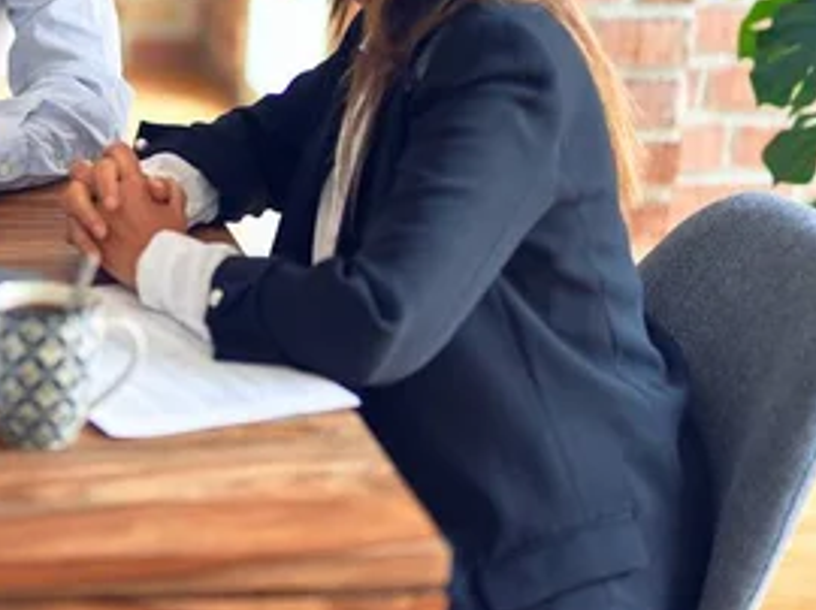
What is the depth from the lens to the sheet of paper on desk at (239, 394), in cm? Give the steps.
Opposite edges: (102, 297), (356, 407)
Real size across the line of sight ≈ 18.6 cm
Size in the image = sqrt((356 - 102)^2 + (407 - 297)^2) = 277 px
Focal length ≈ 2400 px
Depth = focal length * real size / size in the image = 2400 * 18.6 / 277 = 161.2 cm
